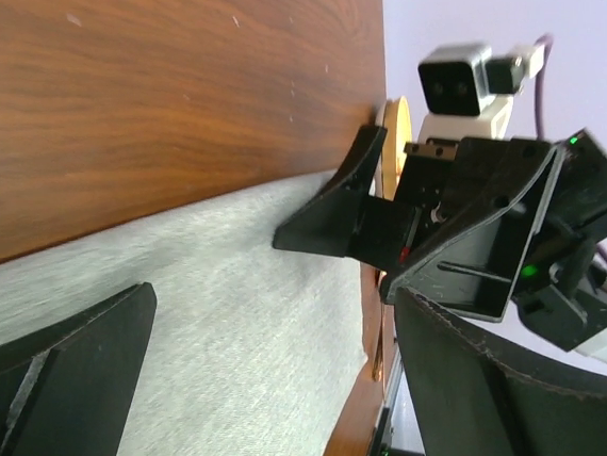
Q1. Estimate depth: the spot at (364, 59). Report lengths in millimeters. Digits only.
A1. 530

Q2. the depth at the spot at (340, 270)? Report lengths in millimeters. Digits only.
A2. 412

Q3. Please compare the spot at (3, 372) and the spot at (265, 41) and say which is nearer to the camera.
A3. spot at (3, 372)

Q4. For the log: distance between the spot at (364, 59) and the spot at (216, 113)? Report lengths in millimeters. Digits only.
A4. 382

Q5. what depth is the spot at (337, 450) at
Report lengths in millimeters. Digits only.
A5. 407

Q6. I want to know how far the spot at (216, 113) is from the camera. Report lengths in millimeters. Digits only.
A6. 204

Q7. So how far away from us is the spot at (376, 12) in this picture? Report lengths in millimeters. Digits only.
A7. 604

